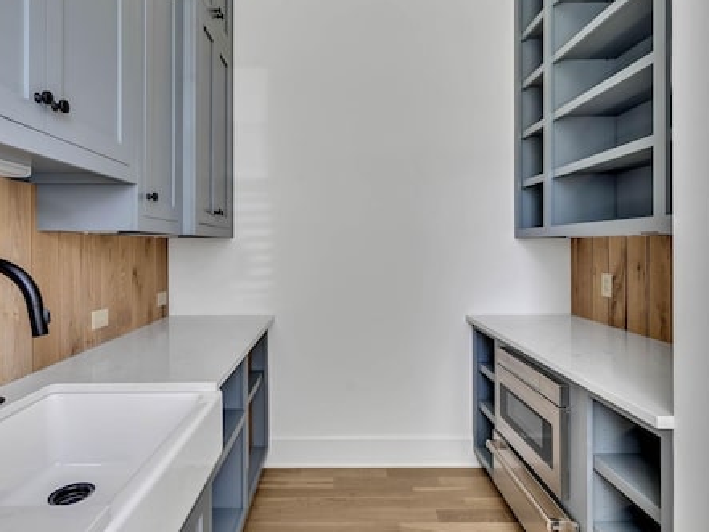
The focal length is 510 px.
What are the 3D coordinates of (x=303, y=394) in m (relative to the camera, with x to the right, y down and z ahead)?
(-0.29, 0.70, 2.80)

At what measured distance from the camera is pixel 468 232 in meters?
2.80

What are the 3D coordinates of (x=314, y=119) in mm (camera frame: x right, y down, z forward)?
(-221, -793, 2724)

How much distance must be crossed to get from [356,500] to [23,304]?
5.57 ft

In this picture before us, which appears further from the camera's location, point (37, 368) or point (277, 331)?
point (277, 331)

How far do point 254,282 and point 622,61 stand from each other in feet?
6.66

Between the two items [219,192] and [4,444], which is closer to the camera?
[4,444]

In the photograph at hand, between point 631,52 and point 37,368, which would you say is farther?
point 631,52

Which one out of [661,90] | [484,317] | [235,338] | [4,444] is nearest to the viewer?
[4,444]

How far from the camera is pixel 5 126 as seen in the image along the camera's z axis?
861 mm

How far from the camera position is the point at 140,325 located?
2.38m

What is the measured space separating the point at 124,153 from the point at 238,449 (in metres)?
1.22

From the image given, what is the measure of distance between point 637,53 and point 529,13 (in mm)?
770

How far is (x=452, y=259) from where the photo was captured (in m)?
2.80

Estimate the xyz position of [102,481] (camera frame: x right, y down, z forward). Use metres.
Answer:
(-0.60, 0.51, 1.20)

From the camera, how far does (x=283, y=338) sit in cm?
277

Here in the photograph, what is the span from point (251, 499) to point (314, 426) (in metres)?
0.56

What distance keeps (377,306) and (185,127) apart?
54.5 inches

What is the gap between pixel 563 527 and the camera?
165 centimetres

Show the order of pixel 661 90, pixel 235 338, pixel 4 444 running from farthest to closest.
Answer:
pixel 235 338 → pixel 661 90 → pixel 4 444

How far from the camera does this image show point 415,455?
9.19 ft

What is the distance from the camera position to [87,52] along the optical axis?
3.85ft

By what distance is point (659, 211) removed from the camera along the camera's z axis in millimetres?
1519
